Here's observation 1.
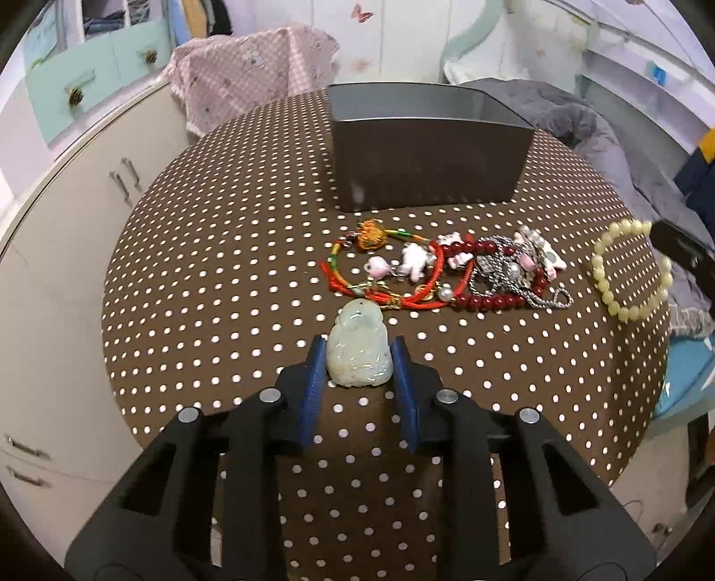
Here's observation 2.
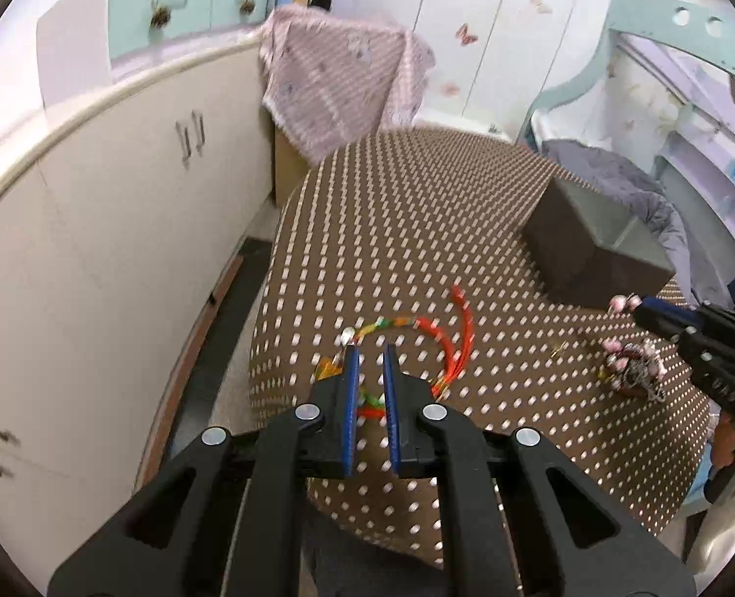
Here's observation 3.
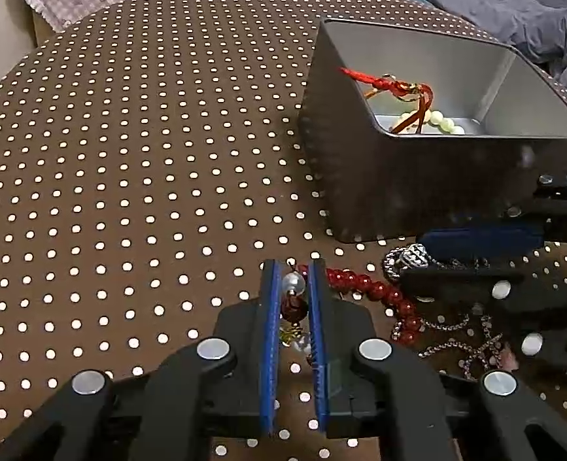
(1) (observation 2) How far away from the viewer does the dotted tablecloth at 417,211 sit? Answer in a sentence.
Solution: It's roughly 25.3 centimeters from the lens.
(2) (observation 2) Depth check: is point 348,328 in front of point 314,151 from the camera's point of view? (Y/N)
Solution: Y
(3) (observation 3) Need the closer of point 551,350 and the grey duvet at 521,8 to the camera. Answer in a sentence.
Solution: The nearer one is point 551,350.
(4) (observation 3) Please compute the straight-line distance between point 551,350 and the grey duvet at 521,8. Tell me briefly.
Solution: Straight line: 139.7 centimeters.
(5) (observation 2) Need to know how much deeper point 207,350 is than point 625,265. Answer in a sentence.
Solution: Point 207,350 sits 69.4 centimeters further back.
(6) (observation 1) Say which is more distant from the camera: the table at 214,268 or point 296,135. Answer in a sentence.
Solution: My answer is point 296,135.
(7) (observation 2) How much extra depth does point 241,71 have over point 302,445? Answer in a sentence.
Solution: It's 55.5 centimeters farther away.
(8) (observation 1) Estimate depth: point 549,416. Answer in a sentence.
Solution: It's about 10.0 centimeters away.
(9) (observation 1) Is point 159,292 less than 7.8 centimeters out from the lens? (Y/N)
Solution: N
